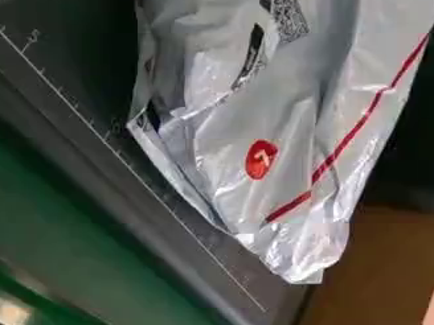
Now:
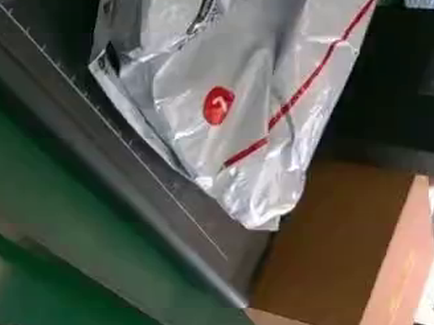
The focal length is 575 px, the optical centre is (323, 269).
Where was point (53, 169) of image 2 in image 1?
[88, 228]
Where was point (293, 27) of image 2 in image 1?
[337, 75]
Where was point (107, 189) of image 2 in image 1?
[144, 247]
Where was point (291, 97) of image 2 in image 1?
[336, 147]
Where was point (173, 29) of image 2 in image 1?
[217, 85]
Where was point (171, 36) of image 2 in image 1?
[214, 92]
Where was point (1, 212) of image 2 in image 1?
[34, 274]
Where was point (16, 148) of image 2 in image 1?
[51, 209]
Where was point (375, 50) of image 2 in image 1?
[419, 92]
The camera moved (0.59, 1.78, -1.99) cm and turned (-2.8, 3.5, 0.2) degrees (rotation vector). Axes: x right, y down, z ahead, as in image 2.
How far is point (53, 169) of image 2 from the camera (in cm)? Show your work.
Same point in image 1: (88, 228)
Lens distortion: small
With the camera's turn undone = (88, 228) rotated by (2.8, -3.5, -0.2) degrees = (44, 199)
Parallax in y = 199 - 169 = 30 px
Pixels from centre = 199 - 269 = -70 px
Depth = (focal length * move down - pixels from centre * move ahead) / parallax = (575 * 1.78 - (-70) * (-1.99)) / 30 = (1023.5 - 139.3) / 30 = 884.2 / 30 = 29.5 cm
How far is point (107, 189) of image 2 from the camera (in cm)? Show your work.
Same point in image 1: (144, 247)
Lens distortion: small
With the camera's turn undone = (144, 247) rotated by (2.8, -3.5, -0.2) degrees = (104, 219)
Parallax in y = 219 - 189 = 30 px
Pixels from centre = 219 - 269 = -50 px
Depth = (focal length * move down - pixels from centre * move ahead) / parallax = (575 * 1.78 - (-50) * (-1.99)) / 30 = (1023.5 - 99.5) / 30 = 924 / 30 = 30.8 cm
